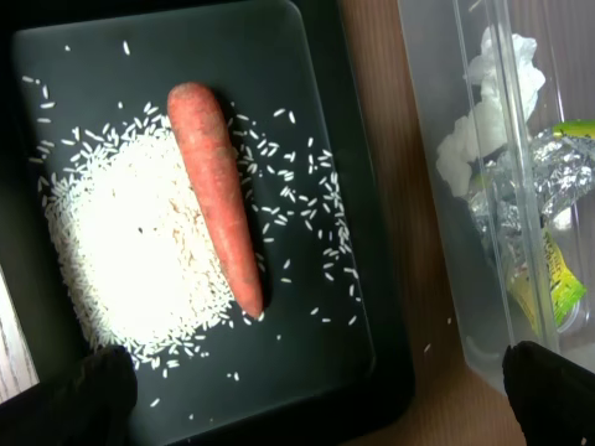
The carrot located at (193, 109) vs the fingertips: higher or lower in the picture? higher
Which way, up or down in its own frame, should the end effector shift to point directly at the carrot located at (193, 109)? up
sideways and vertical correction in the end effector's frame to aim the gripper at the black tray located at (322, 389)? right 0.2 in / down 5.7 in
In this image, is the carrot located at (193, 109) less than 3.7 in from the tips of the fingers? no
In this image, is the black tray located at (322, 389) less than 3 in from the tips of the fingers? no
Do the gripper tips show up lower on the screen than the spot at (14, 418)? no
